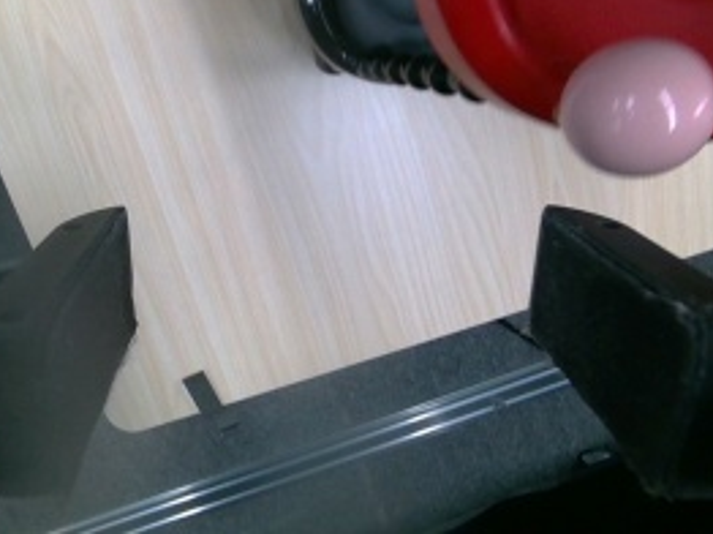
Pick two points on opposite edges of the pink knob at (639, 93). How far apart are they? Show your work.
True size ≈ 3.1 cm
Edges: (639, 39), (639, 175)
Apparent size = 175 − 39 = 136 px
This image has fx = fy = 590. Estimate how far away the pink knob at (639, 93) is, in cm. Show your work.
Depth = focal length × true size ÷ apparent size = 590 × 3.1 ÷ 136 = 13.4 cm
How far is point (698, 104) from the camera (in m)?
0.12
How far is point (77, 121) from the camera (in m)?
0.45
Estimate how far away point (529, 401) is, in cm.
132.7
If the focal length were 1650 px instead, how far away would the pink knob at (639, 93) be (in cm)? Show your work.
Depth = focal length × true size ÷ apparent size = 1650 × 3.1 ÷ 136 = 37.6 cm
